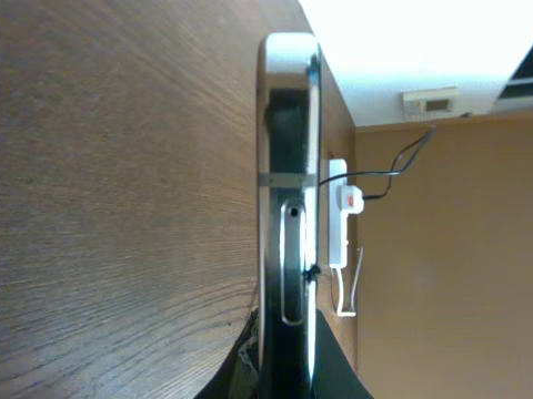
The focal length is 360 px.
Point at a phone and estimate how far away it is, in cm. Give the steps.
Location: (290, 54)
Endpoints: (258, 215), (317, 215)
Size in pixels = 317 - 258 = 59 px
Physical size ~ 1.1 cm
Depth = focal length * physical size / size in pixels = 360 * 1.1 / 59 = 6.7 cm
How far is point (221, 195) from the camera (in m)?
0.287
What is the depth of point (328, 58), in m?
0.688
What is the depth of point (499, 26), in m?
0.588
